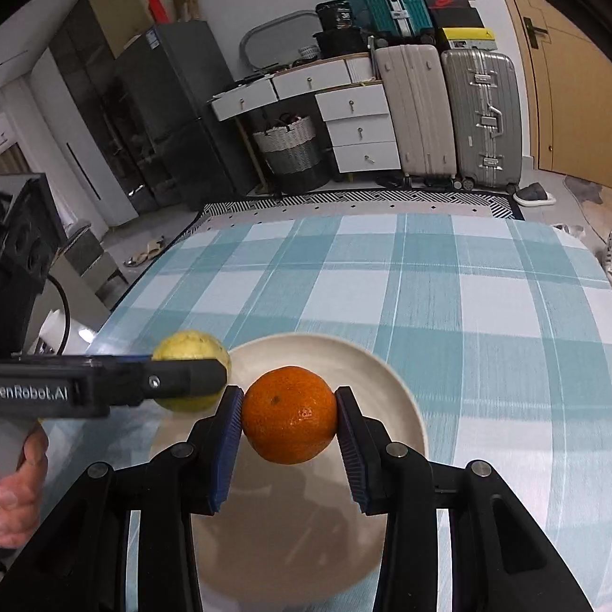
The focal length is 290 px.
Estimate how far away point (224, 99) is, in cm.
119.9
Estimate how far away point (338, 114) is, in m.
1.115
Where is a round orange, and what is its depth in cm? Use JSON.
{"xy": [289, 414], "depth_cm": 10.5}
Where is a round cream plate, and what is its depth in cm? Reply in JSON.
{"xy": [392, 399], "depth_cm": 17.1}
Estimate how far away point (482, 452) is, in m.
0.140
